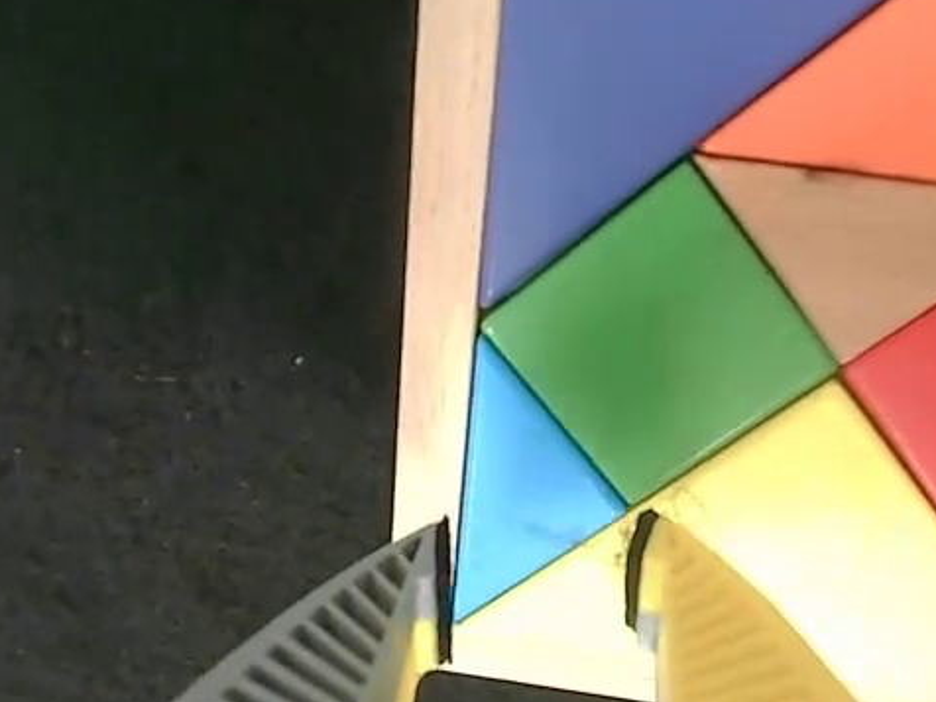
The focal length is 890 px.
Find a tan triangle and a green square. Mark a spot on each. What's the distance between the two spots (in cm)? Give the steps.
Tan triangle: pixel (874, 254), depth ~ 11.8 cm
Green square: pixel (659, 331), depth ~ 12.5 cm
Gap across the image ~ 2.8 cm
Depth gap = 12.5 - 11.8 = 0.7 cm
Straight-line distance = sqrt(gap across the image**2 + depth gap**2) = sqrt(2.8**2 + 0.7**2) = 2.9 cm
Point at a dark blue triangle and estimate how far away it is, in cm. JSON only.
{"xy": [653, 75], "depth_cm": 11.3}
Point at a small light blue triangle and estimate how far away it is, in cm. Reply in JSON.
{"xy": [518, 476], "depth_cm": 13.6}
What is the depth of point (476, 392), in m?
0.132
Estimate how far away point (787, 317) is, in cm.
12.2
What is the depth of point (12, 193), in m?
0.137
